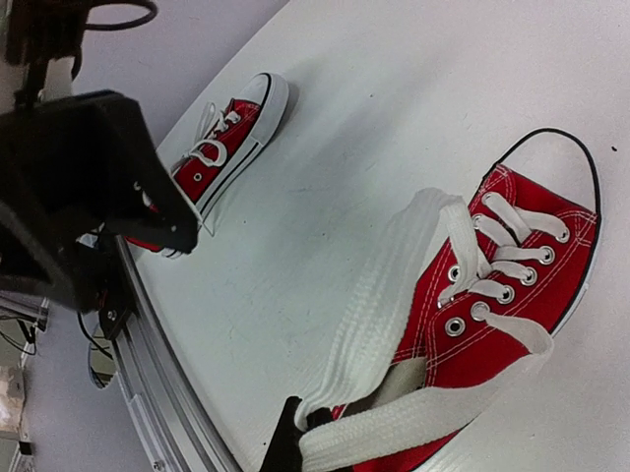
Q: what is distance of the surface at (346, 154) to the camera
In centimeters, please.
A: 30.0 centimetres
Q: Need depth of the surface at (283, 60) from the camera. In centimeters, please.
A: 43.3 centimetres
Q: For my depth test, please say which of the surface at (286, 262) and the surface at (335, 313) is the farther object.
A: the surface at (286, 262)
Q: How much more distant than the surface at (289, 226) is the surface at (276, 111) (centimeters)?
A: 4.6 centimetres
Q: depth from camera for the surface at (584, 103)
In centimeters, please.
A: 19.3 centimetres
